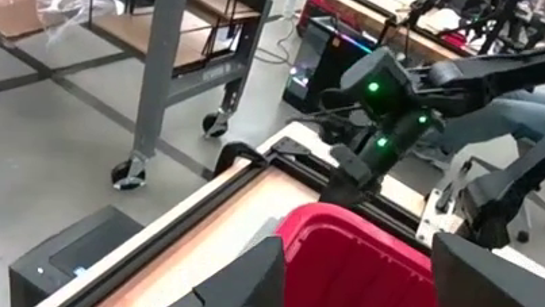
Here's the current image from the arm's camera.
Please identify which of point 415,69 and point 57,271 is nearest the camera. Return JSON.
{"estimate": "point 415,69"}
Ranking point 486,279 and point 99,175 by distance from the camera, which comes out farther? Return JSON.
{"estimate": "point 99,175"}
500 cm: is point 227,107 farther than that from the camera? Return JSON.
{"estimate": false}
